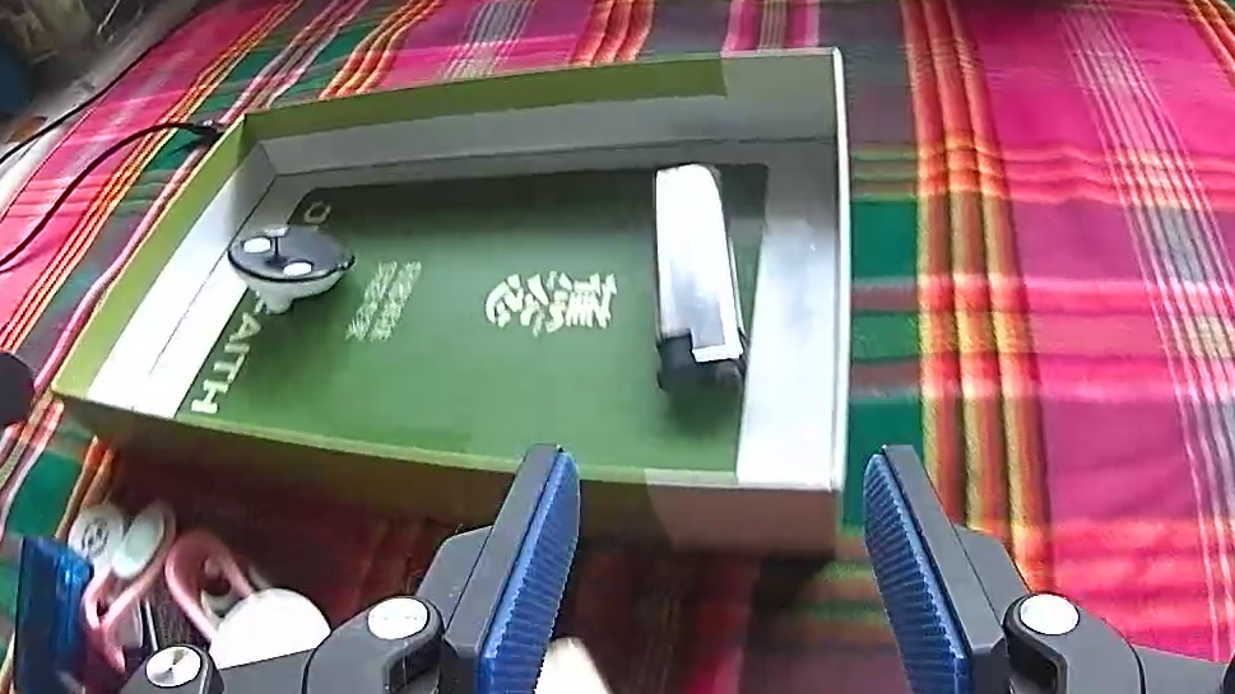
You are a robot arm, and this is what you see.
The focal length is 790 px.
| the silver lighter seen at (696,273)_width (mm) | 22 |
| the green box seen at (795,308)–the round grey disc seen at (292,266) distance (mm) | 162 |
